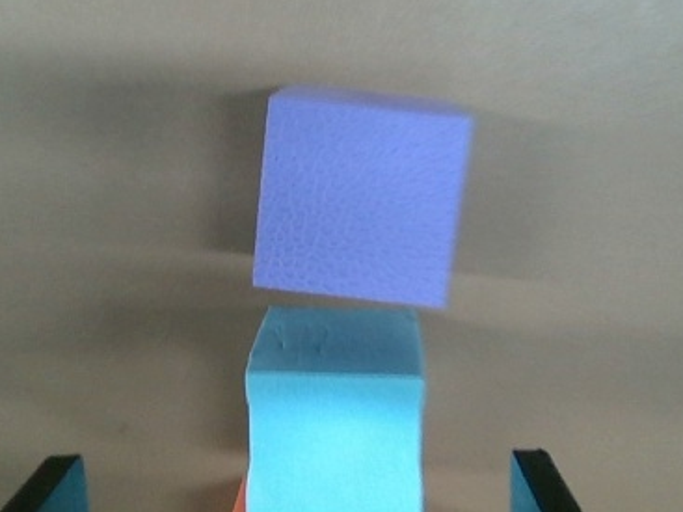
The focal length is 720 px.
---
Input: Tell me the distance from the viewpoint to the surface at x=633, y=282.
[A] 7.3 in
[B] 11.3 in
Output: [B]
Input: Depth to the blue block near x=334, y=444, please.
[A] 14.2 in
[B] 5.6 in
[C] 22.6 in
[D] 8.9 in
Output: [D]
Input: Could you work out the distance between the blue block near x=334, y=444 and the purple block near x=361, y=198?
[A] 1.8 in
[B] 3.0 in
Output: [B]
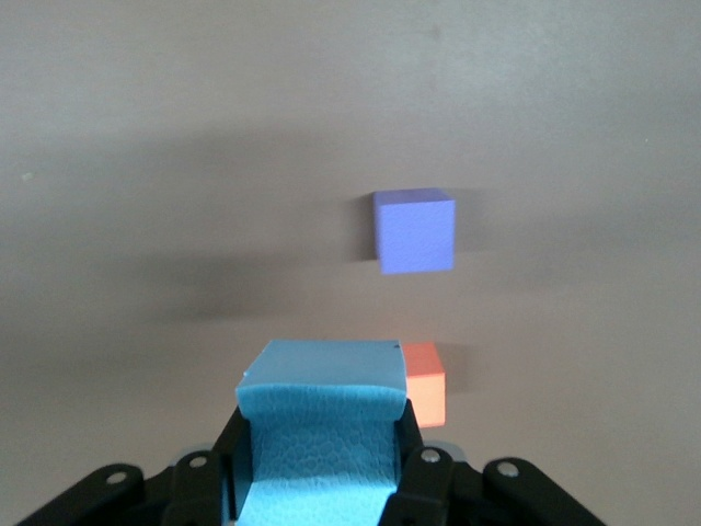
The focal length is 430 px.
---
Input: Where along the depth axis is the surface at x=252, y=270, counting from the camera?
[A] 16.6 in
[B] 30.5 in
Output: [A]
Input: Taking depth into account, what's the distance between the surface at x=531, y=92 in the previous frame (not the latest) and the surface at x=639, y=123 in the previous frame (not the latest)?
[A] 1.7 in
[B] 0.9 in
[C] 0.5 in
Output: [A]
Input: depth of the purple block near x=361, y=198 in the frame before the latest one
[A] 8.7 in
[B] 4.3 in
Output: [A]
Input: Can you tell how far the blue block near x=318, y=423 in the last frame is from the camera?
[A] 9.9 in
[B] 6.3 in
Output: [B]
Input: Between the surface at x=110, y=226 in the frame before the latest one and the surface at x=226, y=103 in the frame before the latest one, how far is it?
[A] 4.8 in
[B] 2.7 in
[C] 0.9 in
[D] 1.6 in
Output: [B]
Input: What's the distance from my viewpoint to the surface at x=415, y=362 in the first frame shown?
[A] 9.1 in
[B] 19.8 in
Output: [A]
